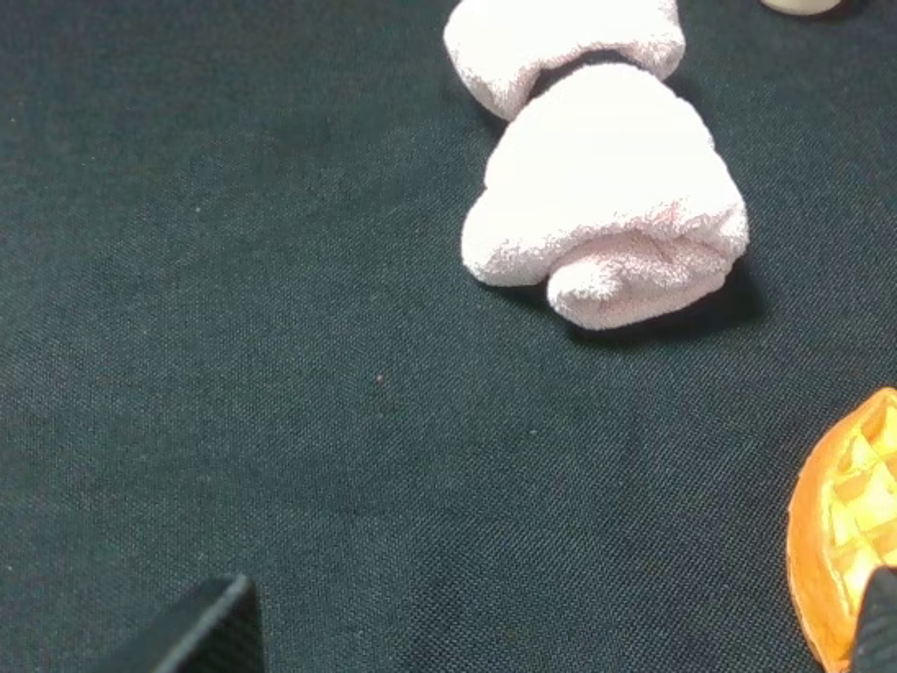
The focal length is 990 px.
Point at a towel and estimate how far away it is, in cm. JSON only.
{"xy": [609, 200], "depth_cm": 36.1}
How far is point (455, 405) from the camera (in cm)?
38.6
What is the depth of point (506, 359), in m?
0.396
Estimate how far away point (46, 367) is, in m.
0.399
